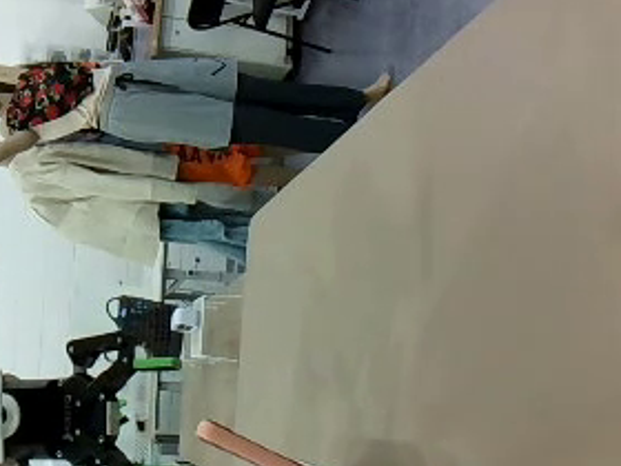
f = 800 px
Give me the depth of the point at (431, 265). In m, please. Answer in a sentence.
The depth is 0.65m.
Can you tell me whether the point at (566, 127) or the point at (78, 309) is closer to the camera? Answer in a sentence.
The nearer one is the point at (566, 127).
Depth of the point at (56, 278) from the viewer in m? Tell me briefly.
Maybe 3.96m.
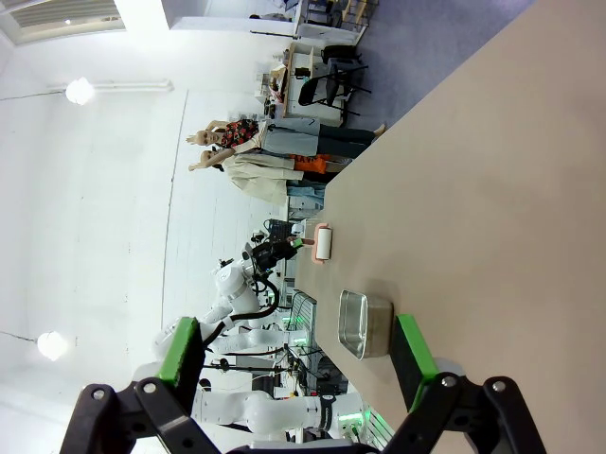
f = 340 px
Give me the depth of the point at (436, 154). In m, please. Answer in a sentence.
The depth is 0.51m.
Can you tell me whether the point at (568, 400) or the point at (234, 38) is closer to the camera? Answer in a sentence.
The nearer one is the point at (568, 400).
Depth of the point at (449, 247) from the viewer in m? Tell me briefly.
Maybe 0.46m.
